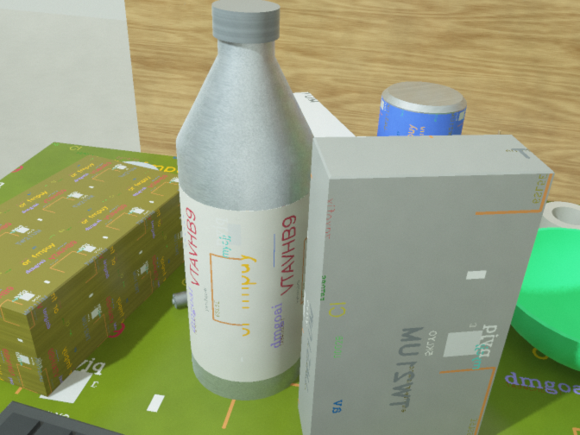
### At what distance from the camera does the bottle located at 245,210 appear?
About 27.1 cm

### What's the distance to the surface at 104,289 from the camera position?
About 36.1 cm

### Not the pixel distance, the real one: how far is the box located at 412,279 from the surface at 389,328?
About 2.8 cm

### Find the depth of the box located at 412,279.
About 24.4 cm

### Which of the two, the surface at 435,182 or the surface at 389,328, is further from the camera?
The surface at 389,328

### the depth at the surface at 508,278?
About 25.1 cm

